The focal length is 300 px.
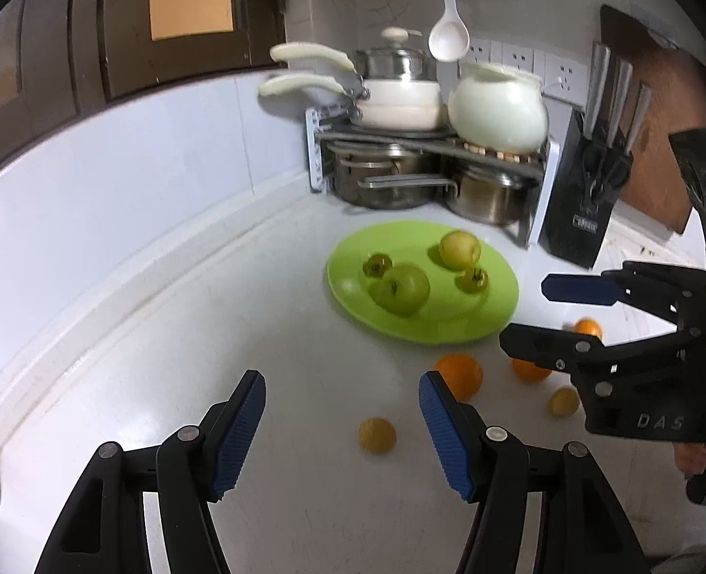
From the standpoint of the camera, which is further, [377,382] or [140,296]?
[140,296]

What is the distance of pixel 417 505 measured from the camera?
15.9cm

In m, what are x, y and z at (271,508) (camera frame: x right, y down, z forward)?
(-0.054, 0.151, 0.157)

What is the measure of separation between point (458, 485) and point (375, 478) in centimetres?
13.7

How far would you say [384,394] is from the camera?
231 mm

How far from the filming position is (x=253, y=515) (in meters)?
0.152

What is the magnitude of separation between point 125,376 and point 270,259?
0.235 m

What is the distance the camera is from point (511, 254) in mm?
388

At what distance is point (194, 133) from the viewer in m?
0.317

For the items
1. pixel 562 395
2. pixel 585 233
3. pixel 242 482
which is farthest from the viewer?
pixel 585 233

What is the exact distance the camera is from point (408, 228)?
0.406 m

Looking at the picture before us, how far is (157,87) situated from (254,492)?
0.487 meters

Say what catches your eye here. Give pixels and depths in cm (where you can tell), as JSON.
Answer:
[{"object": "black knife block", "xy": [583, 198], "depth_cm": 31.9}, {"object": "yellow apple", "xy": [460, 249], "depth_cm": 32.4}, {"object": "green plate", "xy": [486, 324], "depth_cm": 26.4}, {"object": "metal rack", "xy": [423, 145], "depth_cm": 38.6}, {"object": "white kettle", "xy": [498, 109], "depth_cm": 30.1}, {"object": "white ladle", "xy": [448, 34]}]

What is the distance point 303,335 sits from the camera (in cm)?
28.2

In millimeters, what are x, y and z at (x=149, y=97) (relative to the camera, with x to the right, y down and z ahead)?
(-239, -232, 240)

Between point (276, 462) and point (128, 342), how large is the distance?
0.751ft

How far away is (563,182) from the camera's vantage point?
34.9 centimetres

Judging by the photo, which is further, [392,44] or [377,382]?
[392,44]
